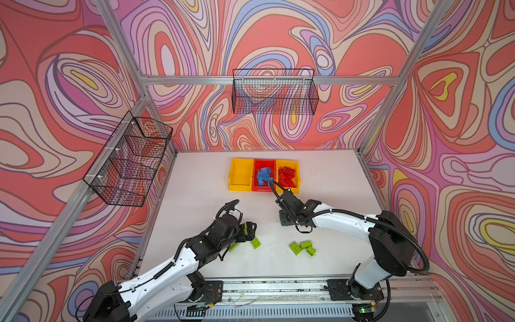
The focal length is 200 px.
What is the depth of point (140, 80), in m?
0.904
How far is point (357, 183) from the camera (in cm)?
110.0
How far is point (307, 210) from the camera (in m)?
0.631
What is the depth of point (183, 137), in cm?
120.1
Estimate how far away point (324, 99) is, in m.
1.045
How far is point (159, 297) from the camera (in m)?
0.534
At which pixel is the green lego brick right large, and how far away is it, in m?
(294, 247), 0.844 m
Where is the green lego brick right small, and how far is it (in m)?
(303, 244), 0.847 m
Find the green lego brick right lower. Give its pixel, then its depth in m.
(311, 250), 0.822 m
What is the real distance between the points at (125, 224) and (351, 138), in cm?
129.5
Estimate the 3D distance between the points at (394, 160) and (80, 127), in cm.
129.5
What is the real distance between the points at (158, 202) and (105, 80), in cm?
60.7
